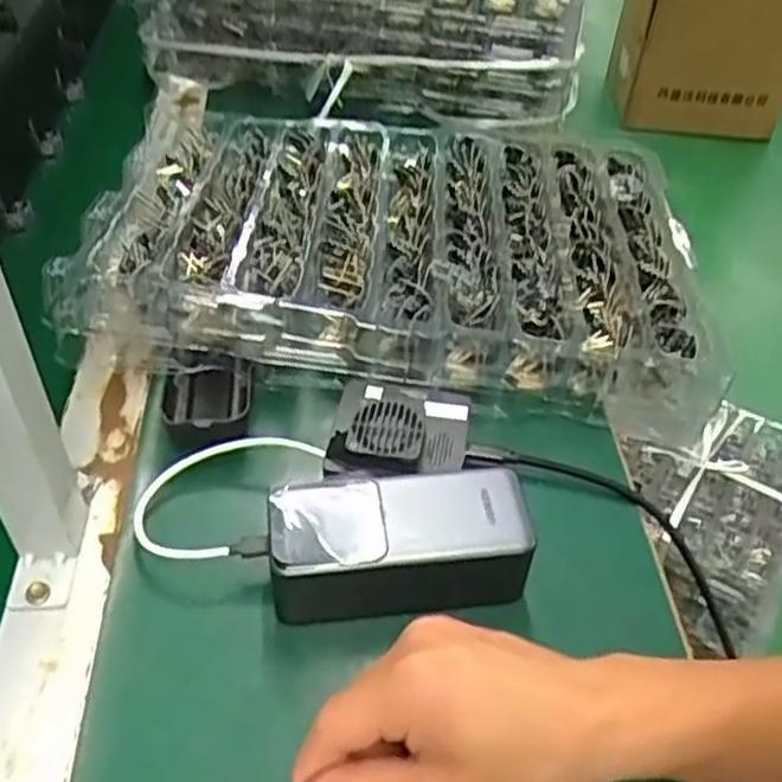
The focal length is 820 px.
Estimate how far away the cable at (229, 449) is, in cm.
45.6
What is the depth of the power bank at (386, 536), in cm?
42.3
